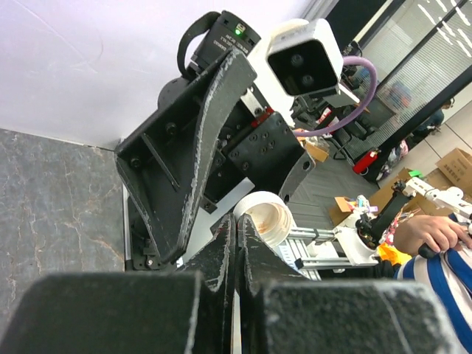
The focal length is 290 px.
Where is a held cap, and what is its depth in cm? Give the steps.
Position in the image: (267, 217)
Endpoints: (245, 196), (288, 234)
Size in pixels = √((288 - 245)² + (234 - 196)²) = 57 px
Real size ≈ 2.9 cm
Distance from the camera = focal length · real size / size in pixels = 290 · 2.9 / 57 = 14.8 cm
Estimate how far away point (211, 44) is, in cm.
24.6
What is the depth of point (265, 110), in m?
0.215
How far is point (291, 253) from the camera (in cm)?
89.6
